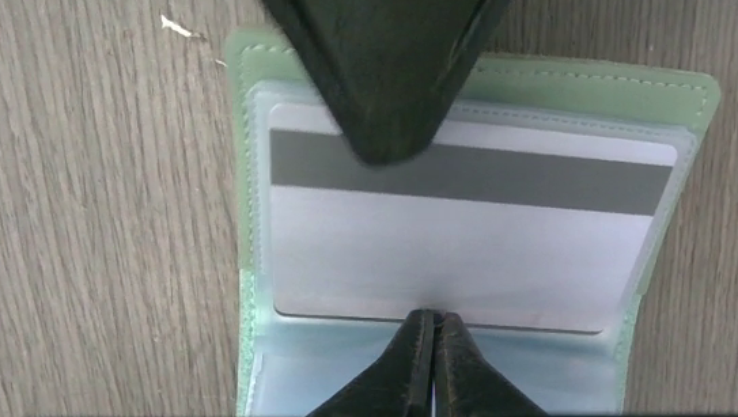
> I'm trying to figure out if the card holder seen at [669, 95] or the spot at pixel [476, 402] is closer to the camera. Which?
the spot at pixel [476, 402]
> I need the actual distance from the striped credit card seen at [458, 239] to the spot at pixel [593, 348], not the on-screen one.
about 4.9 cm
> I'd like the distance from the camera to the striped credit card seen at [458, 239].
about 14.2 cm
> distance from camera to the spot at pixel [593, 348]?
about 15.0 cm
